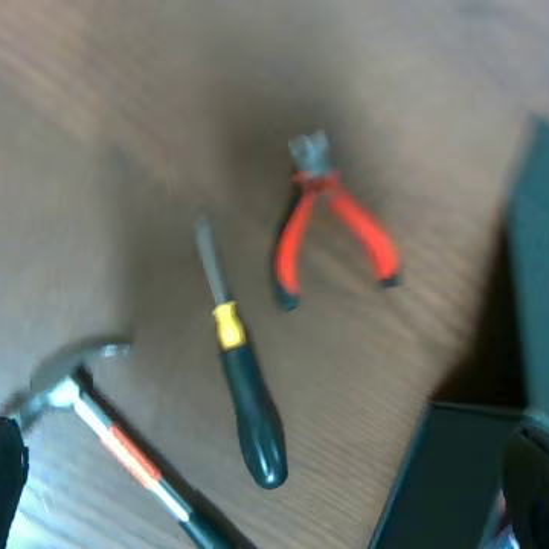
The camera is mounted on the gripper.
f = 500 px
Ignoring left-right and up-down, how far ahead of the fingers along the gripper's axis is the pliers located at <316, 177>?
22.4 centimetres

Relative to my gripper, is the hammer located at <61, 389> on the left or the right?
left

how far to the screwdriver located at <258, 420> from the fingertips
16.8 centimetres

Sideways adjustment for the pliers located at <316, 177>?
right: 2.9 centimetres

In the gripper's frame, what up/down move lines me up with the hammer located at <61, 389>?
down: 8.4 centimetres

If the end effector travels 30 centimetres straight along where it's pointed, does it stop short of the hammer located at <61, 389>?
nope

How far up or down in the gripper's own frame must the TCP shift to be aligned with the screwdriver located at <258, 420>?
down: 10.9 centimetres

